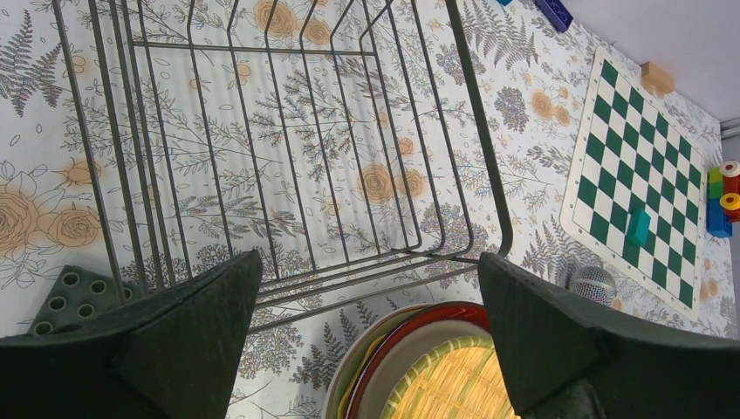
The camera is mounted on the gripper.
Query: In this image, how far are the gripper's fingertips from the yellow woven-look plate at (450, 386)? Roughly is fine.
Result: approx. 19 centimetres
